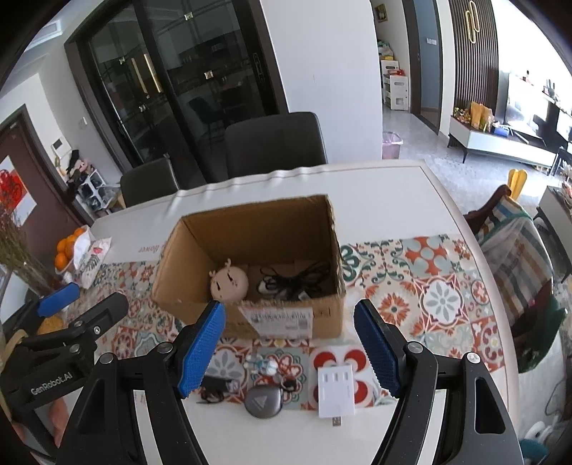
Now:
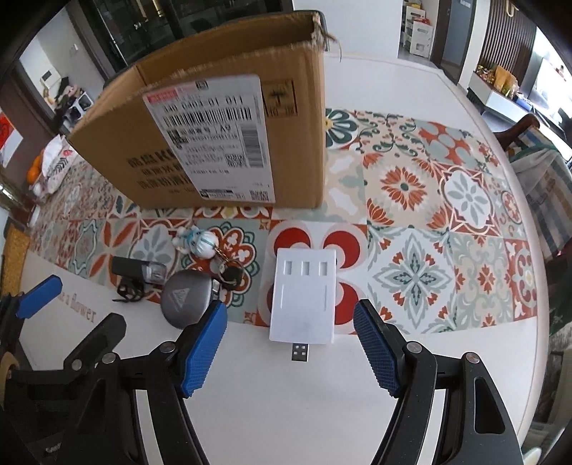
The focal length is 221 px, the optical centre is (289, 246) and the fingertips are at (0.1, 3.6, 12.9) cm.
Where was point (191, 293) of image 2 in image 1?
[268, 399]
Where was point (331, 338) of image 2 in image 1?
[353, 411]
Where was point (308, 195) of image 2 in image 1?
[333, 331]
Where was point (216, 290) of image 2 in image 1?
[282, 394]
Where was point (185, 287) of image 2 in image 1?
[262, 395]
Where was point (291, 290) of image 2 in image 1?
[328, 390]
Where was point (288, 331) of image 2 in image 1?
[329, 411]
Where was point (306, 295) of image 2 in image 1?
[337, 391]
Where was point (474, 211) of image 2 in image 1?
[446, 310]
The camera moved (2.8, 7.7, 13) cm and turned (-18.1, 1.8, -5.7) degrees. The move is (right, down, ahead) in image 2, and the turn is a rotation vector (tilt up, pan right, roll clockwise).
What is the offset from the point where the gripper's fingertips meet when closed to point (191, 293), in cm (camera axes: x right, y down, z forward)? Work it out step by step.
Same point in image 1: (268, 399)
Lens distortion: noticeable, but triangulation still works here
Corrected for the turn = (268, 399) rotated by (18.1, -1.8, 5.7) degrees = (255, 310)
Shift in x = 255 − 191 = 64 px
Pixels from centre = 255 − 289 = -34 px
Depth = (focal length × move right − pixels from centre × move ahead) ÷ shift = (221 × 2.8 − (-34) × 13) ÷ 64 = (618.8 − (-442)) ÷ 64 = 1060.8 ÷ 64 = 16.6 cm
Right of the camera ≈ -8.0 cm
Down from the camera ≈ 3.9 cm
Offset = (right, down, depth) − fingertips = (-8.0, 3.9, 16.6) − (0.1, 3.6, 12.9) = (-8.1, 0.3, 3.7) cm
Would the fingertips close on that exact spot? no
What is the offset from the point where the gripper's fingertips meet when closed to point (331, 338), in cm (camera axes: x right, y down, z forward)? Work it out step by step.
Same point in image 1: (353, 411)
Lens distortion: too large to triangulate
Estimated depth ≈ 15.1 cm
Right of the camera ≈ 3.1 cm
Down from the camera ≈ 6.8 cm
Offset = (right, down, depth) − fingertips = (3.1, 6.8, 15.1) − (0.1, 3.6, 12.9) = (3.0, 3.2, 2.2) cm
Would the fingertips close on that exact spot? no
